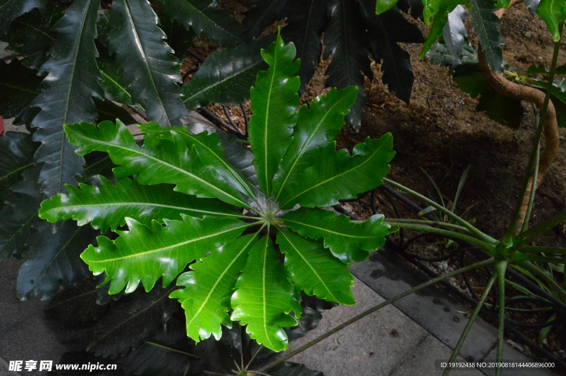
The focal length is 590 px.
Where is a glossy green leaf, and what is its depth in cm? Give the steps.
Location: (127, 205)
Edge pixels: (42, 204), (241, 215)
Size in the image = sqrt((241 - 42)**2 + (215 - 204)**2) = 199 px
Real size ~ 25.3 cm
Distance from the camera = focal length * real size / size in the image = 590 * 25.3 / 199 = 75.0 cm
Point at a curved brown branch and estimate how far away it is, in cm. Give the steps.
Location: (547, 125)
Edge pixels: (481, 48), (545, 172)
Size in the image = sqrt((545 - 481)**2 + (172 - 48)**2) = 140 px
Real size ~ 27.7 cm
Distance from the camera = focal length * real size / size in the image = 590 * 27.7 / 140 = 116.7 cm
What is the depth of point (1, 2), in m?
0.82
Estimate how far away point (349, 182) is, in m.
0.75
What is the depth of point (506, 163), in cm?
152.0
